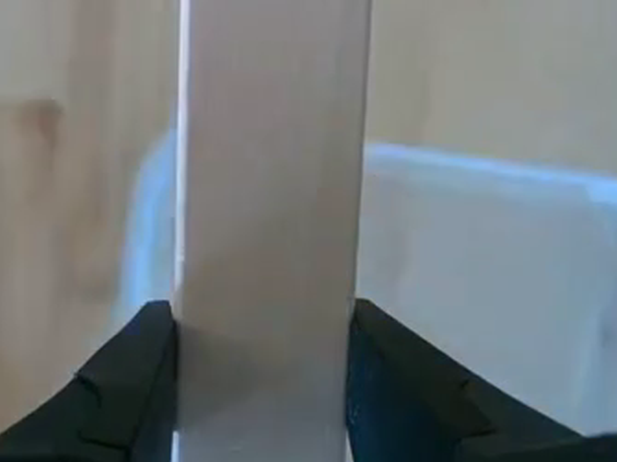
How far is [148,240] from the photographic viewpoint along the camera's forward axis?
215mm

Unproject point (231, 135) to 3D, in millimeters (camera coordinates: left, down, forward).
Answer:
(12, -15, 92)

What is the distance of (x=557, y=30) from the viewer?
0.237 meters

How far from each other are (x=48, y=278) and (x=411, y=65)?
0.155 metres

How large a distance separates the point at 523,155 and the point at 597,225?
42 mm

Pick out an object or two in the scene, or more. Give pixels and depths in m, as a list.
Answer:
- plain wooden block [275, 170]: 0.093 m

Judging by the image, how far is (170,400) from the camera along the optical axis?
8.7 centimetres

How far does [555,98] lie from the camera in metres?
0.241

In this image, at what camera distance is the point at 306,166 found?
0.094 metres

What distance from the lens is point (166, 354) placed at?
86mm

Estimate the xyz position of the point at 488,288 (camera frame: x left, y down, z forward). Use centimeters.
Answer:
(-6.8, 2.2, 24.8)

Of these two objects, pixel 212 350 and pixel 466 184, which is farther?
pixel 466 184

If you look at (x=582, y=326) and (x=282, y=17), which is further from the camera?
(x=582, y=326)

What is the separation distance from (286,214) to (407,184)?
145 mm

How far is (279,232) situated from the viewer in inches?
3.69

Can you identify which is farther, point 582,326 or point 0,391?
point 582,326

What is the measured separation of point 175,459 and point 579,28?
0.218m

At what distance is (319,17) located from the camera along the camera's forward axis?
0.094 meters
